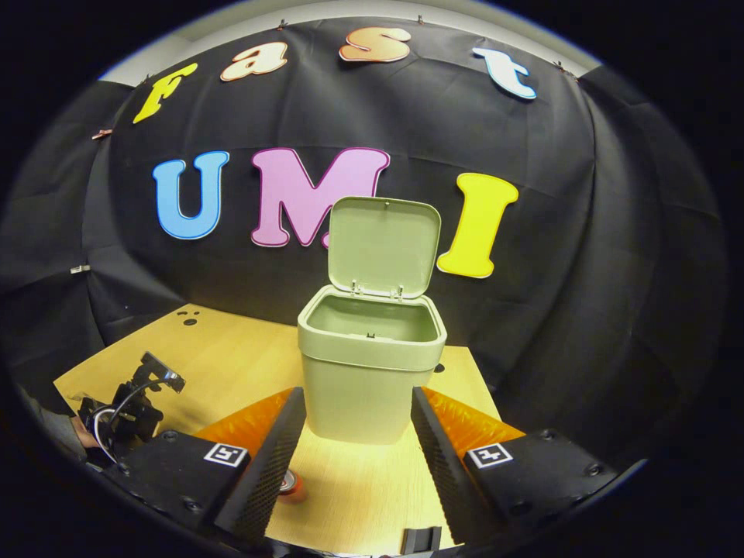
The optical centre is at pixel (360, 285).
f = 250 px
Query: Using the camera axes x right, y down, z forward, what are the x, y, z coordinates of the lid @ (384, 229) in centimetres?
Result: (4.6, -11.5, 42.3)
